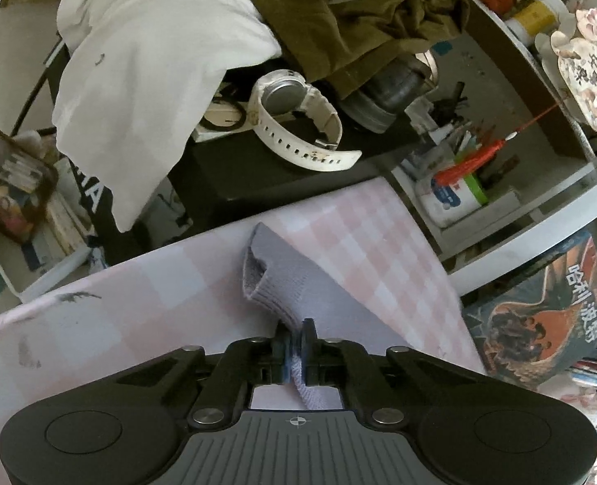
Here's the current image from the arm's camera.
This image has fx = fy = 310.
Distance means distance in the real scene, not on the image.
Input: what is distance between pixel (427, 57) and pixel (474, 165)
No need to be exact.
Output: Straight line: 16 cm.
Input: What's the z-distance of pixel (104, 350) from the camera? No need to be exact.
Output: Maybe 10 cm.
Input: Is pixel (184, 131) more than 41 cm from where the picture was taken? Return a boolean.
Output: false
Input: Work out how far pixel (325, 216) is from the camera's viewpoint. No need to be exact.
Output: I'd say 25 cm.
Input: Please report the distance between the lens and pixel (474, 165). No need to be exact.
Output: Around 36 cm.
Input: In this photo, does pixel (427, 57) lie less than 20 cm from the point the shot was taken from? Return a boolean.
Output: false
